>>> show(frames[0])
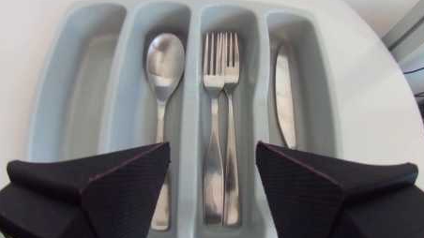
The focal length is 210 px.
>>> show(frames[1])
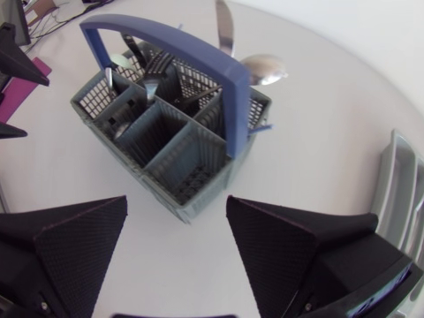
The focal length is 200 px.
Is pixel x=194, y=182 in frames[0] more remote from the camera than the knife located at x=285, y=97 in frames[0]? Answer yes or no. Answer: no
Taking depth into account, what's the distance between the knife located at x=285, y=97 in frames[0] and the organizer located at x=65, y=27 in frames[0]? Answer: around 254 mm
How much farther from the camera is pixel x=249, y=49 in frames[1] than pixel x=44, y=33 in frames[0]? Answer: 187 mm
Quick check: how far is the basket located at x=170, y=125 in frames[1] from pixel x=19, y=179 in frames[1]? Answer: around 385 mm
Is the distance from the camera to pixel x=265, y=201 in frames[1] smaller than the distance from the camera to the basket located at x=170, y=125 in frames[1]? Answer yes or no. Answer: no
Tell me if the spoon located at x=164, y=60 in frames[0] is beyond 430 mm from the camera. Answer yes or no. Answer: no
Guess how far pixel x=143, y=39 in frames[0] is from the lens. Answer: around 208 mm
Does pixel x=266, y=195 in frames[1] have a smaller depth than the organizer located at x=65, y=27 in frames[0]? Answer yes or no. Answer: no
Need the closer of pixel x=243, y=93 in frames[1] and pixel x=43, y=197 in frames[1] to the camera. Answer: pixel x=243, y=93 in frames[1]
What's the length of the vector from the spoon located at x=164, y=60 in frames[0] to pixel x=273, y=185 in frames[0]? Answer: around 161 mm
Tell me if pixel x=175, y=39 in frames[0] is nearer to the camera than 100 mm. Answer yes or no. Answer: no
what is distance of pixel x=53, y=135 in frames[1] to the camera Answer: around 333 mm
